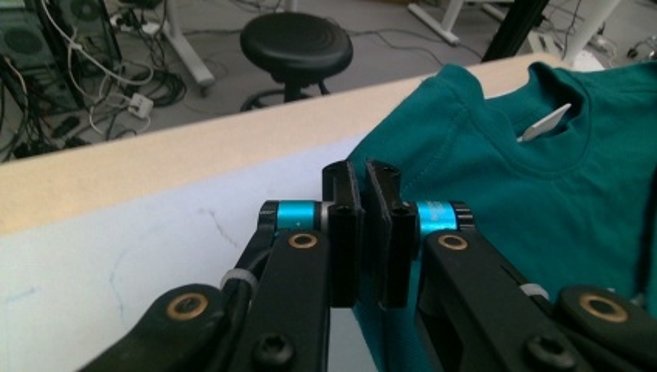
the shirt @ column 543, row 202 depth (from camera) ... 247 millimetres
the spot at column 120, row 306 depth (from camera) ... 192 millimetres
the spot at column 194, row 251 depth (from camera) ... 220 millimetres
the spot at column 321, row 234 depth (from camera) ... 76 millimetres
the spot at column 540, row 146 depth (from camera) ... 269 millimetres
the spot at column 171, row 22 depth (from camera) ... 1508 millimetres
